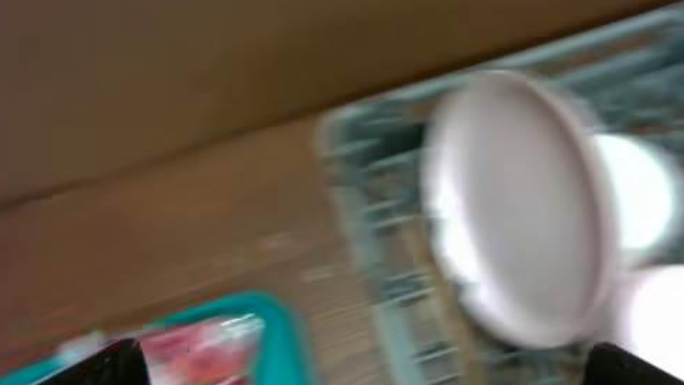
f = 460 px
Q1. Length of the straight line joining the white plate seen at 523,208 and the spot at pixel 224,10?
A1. approx. 28.0 centimetres

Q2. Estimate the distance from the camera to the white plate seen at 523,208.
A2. approx. 30.7 centimetres

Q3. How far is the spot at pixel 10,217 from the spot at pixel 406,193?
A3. approx. 42.4 centimetres

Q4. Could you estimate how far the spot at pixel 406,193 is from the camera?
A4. approx. 43.2 centimetres

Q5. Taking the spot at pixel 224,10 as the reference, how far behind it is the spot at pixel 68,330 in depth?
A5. approx. 6.0 centimetres

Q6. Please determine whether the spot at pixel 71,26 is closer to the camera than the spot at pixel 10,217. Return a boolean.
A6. true

